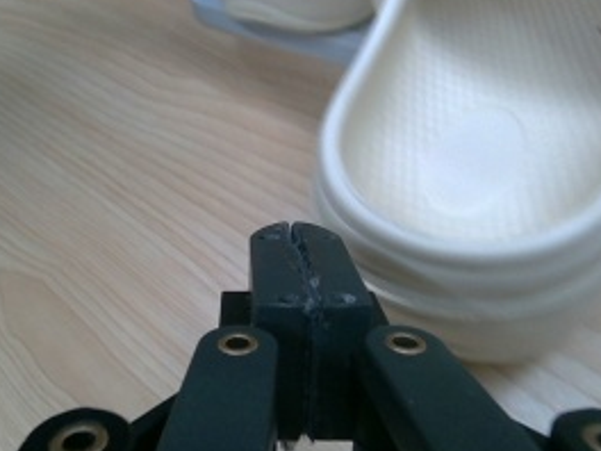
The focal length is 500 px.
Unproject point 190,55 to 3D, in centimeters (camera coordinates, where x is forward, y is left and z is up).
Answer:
(26.0, 5.9, 9.0)

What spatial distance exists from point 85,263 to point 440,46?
0.161m

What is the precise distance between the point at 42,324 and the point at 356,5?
0.188 m

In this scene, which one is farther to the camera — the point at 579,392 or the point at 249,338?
the point at 579,392

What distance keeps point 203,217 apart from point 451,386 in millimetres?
150

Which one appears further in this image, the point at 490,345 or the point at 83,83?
the point at 83,83

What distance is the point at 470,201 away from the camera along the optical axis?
0.566 ft

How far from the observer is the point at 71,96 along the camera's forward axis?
25.8 cm

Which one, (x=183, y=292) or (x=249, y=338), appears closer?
(x=249, y=338)

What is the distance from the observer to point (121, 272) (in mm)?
191

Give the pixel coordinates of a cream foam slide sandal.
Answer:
(499, 137)

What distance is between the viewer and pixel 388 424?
0.065 meters

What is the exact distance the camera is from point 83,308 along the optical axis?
7.26 inches

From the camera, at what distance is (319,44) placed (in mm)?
237

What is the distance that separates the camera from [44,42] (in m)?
0.291

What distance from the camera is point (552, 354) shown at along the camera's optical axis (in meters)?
0.153

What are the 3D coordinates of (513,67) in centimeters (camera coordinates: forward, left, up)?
(18.4, -7.5, 5.6)

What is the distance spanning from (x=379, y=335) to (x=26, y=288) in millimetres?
172
